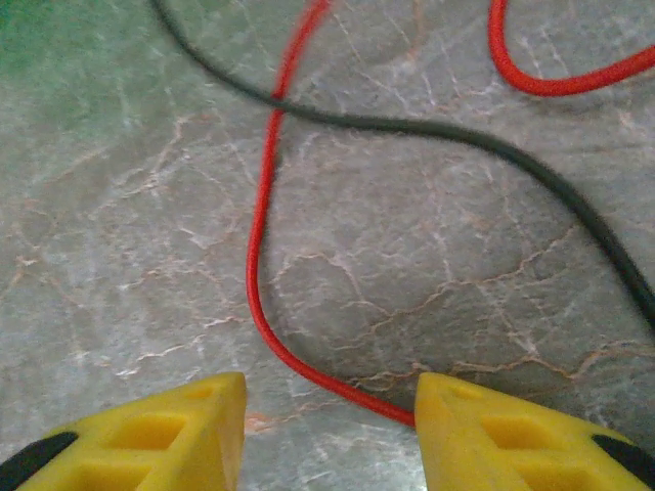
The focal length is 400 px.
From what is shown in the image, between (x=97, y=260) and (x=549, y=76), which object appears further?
(x=97, y=260)

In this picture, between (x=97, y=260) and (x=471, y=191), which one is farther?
(x=97, y=260)

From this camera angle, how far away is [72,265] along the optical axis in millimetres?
156

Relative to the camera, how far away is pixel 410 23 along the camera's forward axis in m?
0.096

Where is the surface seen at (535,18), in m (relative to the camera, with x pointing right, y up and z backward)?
(0.043, 0.047, -0.084)

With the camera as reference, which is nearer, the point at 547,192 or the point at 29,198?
the point at 547,192

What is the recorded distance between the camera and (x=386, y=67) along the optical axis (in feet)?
0.324

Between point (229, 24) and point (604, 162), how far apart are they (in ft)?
0.348

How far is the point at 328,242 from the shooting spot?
107 millimetres

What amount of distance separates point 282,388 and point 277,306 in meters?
0.024

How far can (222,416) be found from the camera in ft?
0.245

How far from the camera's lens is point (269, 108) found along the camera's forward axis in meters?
0.114

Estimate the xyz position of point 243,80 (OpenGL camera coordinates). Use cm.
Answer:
(-2.6, 4.8, -11.8)

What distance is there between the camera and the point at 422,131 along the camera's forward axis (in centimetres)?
9.5

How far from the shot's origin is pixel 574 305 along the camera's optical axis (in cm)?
8.3

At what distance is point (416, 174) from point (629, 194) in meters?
0.043
